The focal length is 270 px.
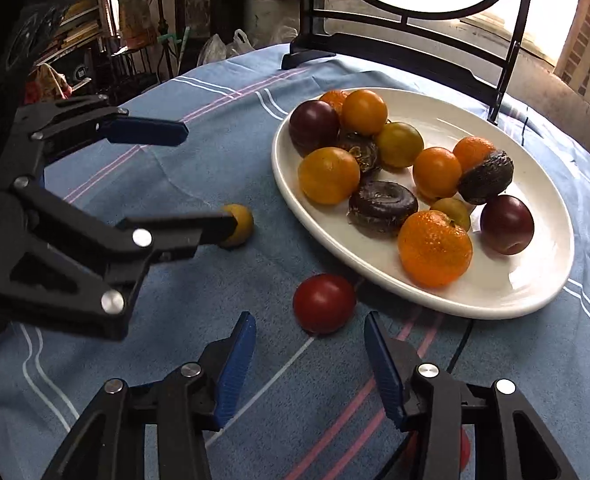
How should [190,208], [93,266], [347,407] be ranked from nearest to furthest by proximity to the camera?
1. [93,266]
2. [347,407]
3. [190,208]

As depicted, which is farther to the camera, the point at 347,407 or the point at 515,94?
the point at 515,94

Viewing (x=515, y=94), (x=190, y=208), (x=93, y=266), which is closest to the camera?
(x=93, y=266)

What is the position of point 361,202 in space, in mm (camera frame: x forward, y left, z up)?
(156, -39, 22)

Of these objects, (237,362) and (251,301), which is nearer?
(237,362)

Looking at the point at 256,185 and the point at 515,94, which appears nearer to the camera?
the point at 256,185

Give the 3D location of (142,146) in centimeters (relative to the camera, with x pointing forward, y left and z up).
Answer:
(25.0, 16.5, 10.1)

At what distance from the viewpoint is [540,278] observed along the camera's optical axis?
0.403 feet

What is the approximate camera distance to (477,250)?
15.5cm

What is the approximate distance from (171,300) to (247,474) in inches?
4.01

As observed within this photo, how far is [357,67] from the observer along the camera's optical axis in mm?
385

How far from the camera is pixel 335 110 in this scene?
18.8 centimetres

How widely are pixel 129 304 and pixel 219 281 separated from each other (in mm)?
82

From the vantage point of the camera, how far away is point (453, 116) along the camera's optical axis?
0.239 meters

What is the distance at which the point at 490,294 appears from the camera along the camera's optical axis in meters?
0.130

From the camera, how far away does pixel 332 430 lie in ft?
0.335

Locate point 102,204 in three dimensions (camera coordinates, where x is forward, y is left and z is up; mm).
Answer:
(193, 167, 32)

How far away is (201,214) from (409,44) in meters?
1.155

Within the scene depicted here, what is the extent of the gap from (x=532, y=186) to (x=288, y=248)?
234mm

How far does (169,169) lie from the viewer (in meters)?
0.214

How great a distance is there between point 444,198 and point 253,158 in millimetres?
154

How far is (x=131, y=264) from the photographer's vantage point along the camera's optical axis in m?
0.079

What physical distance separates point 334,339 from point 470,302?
0.077 m
